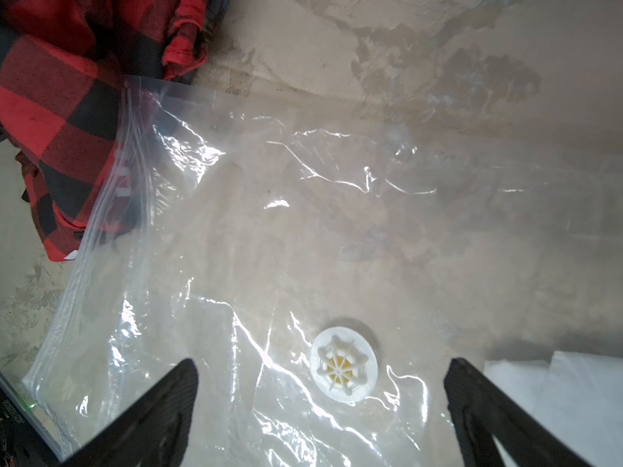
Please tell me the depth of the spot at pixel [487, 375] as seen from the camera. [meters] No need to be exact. 0.17 m from the camera.
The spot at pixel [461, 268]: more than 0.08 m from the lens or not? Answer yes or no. Yes
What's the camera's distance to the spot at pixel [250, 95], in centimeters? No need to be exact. Roughly 24 cm from the viewpoint.
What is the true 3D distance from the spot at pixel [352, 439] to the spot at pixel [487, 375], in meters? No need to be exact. About 0.11 m, straight-line.
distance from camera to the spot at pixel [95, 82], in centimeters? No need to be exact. Its depth is about 20 cm.
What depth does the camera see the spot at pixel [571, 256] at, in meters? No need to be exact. About 0.16 m.
